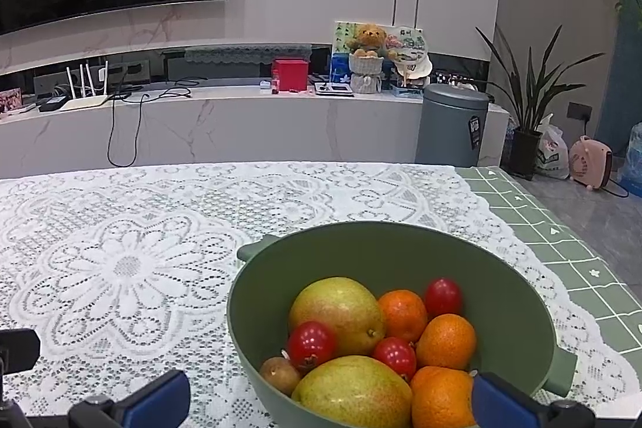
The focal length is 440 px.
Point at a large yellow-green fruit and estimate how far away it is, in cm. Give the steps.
Position in the image: (340, 303)
Edges: (300, 292), (381, 338)
Size in pixels = √((381 − 300)² + (338 − 292)²) = 93 px
Real size ≈ 6.4 cm
Distance = focal length × real size / size in pixels = 440 × 6.4 / 93 = 30.3 cm
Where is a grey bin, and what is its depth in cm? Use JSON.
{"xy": [454, 113], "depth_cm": 144.5}
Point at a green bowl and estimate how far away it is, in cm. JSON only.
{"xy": [385, 256], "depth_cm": 33.7}
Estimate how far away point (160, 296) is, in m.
0.374
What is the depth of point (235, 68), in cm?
175.0
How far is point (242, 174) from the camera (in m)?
0.618
